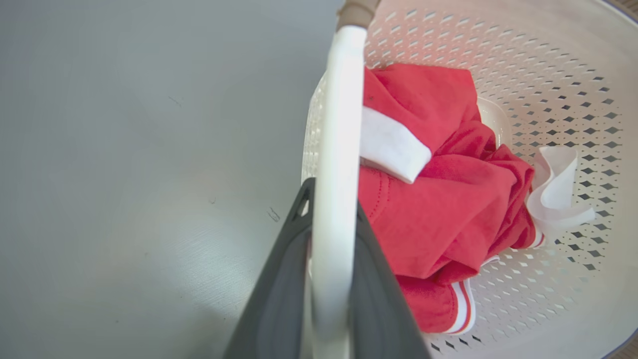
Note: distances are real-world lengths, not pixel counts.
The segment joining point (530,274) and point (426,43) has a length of 9 inches.
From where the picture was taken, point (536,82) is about 8 inches away.
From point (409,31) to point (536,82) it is 6 inches.
